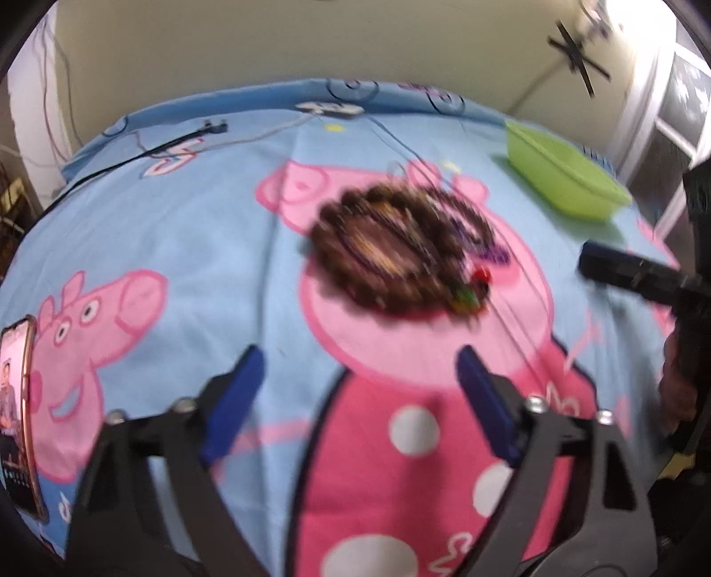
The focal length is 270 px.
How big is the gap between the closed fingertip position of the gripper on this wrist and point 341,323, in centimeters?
1.8

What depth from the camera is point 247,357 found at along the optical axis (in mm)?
95

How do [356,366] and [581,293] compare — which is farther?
[581,293]

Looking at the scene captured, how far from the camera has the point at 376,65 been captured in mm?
344

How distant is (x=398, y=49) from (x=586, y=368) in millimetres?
483

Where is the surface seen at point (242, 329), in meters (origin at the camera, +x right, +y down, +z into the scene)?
(-0.059, 0.024, 0.130)

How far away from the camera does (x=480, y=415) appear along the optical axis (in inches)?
3.14

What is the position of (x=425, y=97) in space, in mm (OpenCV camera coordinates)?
(108, -299, 365)

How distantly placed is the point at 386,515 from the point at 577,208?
0.334 meters

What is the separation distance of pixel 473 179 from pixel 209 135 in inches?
13.09

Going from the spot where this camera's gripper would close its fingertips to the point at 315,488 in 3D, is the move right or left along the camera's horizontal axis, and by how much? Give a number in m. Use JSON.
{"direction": "left", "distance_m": 0.018}

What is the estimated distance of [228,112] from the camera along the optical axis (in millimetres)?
341

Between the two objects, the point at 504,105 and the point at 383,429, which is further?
the point at 504,105

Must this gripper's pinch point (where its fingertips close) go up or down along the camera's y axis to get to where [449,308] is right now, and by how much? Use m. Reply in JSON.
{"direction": "up", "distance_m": 0.020}

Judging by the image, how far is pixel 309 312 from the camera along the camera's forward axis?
0.463ft

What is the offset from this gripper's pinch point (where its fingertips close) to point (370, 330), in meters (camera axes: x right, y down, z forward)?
(0.006, -0.010, 0.007)

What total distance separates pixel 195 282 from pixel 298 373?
0.085m

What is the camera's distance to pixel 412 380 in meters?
0.123

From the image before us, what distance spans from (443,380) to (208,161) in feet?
0.947

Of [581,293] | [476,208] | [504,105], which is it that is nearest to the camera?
[581,293]

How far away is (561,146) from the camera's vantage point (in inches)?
12.57

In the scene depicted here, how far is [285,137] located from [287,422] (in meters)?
0.294

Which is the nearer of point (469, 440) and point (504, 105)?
point (469, 440)

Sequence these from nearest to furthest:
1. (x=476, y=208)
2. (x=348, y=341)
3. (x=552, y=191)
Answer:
(x=348, y=341), (x=476, y=208), (x=552, y=191)

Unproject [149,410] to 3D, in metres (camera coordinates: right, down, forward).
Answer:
(-0.102, 0.063, 0.093)

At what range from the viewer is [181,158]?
9.65 inches

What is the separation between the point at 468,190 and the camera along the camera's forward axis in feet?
0.789
